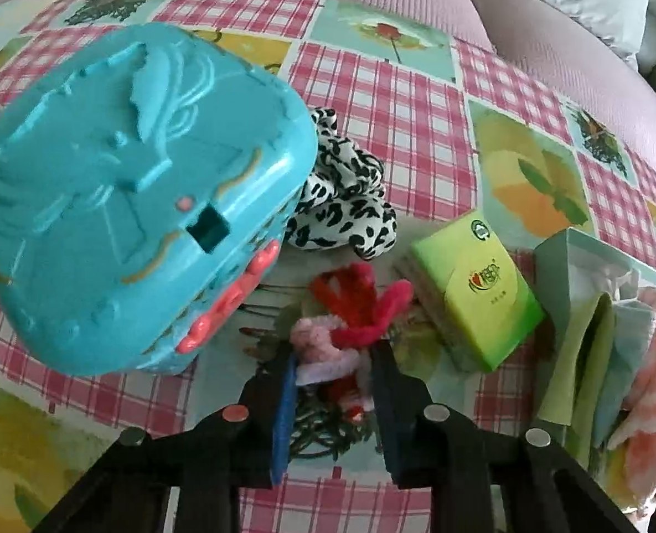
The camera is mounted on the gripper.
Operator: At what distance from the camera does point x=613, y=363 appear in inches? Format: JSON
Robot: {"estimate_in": 4.3}
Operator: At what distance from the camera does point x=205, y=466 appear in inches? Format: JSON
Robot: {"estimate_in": 2.3}
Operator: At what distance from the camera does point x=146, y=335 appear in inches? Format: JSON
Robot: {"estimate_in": 2.0}
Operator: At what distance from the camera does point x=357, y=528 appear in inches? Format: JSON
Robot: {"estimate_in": 4.3}
